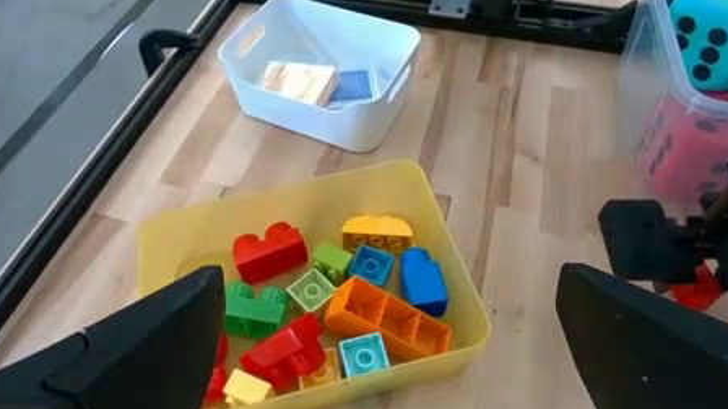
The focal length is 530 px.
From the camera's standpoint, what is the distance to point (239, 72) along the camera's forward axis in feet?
1.946

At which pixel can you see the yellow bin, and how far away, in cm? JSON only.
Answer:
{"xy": [335, 309], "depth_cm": 41.1}

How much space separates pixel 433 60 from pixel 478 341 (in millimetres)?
402

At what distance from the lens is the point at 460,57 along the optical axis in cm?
68.1

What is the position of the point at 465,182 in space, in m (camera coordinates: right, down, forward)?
(0.106, -0.023, 0.556)

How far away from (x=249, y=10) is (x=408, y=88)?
0.296 metres

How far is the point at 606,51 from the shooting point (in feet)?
2.242

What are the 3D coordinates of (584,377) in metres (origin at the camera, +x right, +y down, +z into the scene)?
(0.041, 0.032, 0.099)

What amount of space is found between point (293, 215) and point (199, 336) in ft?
1.371

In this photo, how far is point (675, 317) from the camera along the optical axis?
0.267 ft

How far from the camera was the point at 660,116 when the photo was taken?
47.1 cm

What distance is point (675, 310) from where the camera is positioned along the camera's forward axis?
8.4 cm

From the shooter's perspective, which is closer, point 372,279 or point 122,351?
point 122,351

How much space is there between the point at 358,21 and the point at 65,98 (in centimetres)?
181.3

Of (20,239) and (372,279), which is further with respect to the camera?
(20,239)

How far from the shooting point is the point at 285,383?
0.408 metres

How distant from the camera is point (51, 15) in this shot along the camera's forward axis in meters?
2.335

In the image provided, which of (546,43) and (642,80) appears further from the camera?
(546,43)
